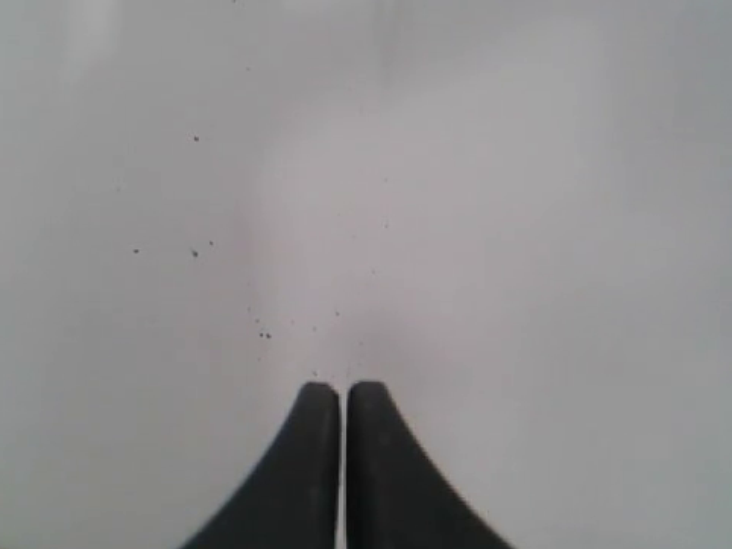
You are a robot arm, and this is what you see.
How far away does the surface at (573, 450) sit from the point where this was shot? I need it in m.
0.669

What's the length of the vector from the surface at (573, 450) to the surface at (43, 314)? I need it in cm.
69.5

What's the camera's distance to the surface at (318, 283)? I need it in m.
0.785

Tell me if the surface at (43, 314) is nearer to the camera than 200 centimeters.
Yes

